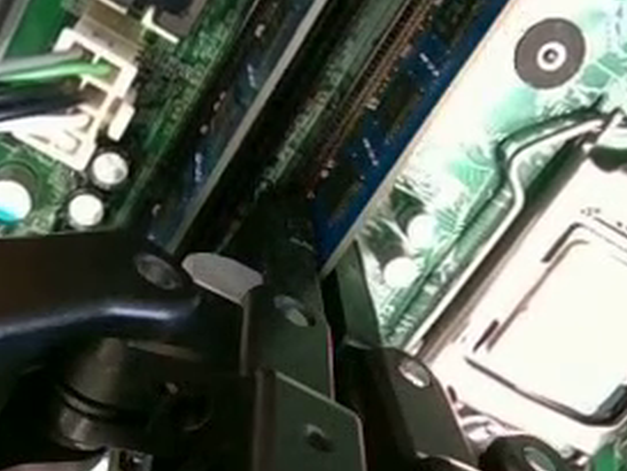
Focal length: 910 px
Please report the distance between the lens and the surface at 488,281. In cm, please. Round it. 17 centimeters
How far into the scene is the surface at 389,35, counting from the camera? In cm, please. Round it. 15 centimeters
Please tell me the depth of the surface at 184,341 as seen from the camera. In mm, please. 114 millimeters
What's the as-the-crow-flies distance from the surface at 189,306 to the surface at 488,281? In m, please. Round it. 0.08 meters
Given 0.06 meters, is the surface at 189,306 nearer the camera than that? no
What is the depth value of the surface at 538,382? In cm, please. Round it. 18 centimeters
